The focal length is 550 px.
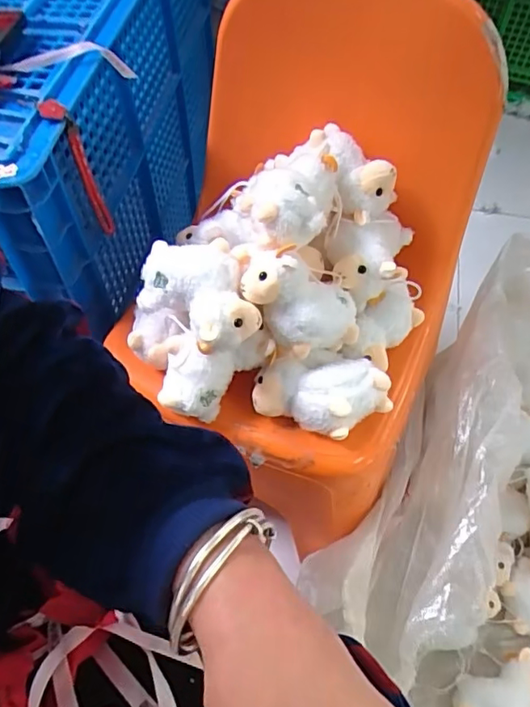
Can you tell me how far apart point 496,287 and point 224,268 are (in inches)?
17.08

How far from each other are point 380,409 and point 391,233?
185 mm

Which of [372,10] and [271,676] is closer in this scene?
[271,676]

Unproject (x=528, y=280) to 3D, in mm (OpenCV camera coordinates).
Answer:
(387, -107, 801)

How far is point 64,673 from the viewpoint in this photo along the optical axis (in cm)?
29.1

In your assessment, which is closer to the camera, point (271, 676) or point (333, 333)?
point (271, 676)

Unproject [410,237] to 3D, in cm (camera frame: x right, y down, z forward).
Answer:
(16.1, -12.8, 60.4)

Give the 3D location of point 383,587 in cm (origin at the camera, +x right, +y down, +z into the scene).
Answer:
(13.3, 26.3, 61.2)

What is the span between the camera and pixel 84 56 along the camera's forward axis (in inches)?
20.35

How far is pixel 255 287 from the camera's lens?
1.559 feet

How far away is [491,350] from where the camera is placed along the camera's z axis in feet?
2.146

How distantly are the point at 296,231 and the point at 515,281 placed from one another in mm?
486

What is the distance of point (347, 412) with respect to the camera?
489 mm

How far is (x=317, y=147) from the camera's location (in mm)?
543

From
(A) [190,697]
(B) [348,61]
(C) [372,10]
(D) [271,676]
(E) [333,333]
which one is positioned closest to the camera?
(D) [271,676]

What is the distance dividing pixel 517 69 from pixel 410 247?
40.82 inches

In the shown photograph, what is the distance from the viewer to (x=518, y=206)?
133.7 centimetres

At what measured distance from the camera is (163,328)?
1.705 feet

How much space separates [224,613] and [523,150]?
141.0cm

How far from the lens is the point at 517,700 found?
64.0 cm

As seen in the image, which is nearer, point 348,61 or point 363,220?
point 363,220

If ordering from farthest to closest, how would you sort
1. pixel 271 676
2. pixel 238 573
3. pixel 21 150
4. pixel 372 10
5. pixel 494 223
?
pixel 494 223 > pixel 372 10 > pixel 21 150 > pixel 238 573 > pixel 271 676

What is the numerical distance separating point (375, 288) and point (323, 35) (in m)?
0.335
